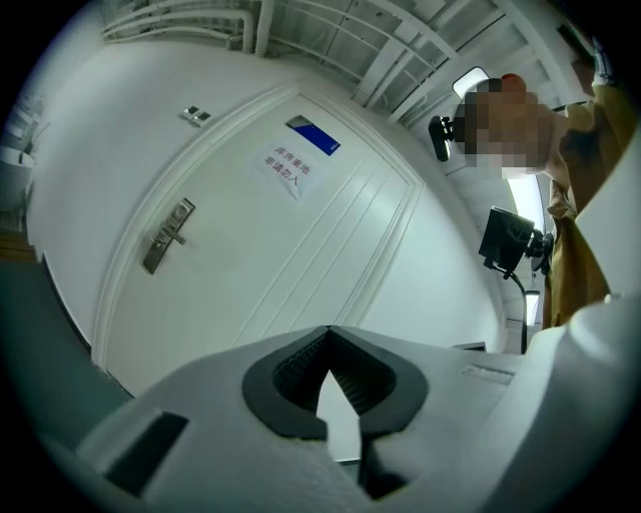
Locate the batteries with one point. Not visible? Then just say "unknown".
unknown
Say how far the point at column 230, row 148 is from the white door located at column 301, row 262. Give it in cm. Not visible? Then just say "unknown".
~61.2cm
